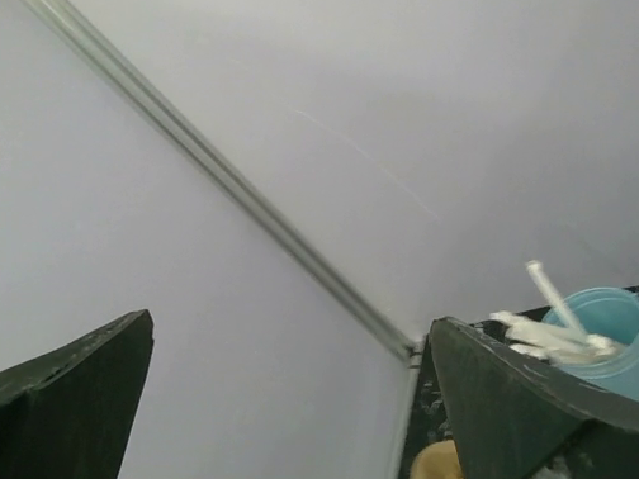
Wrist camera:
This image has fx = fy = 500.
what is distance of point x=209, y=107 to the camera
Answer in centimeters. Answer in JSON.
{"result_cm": 70.0}
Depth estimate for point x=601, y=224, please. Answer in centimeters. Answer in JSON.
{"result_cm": 65.6}
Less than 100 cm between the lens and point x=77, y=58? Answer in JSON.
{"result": true}
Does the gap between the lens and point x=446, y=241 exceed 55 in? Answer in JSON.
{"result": false}
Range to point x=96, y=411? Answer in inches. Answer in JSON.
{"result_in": 4.2}
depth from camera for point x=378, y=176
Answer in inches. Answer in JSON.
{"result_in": 27.6}
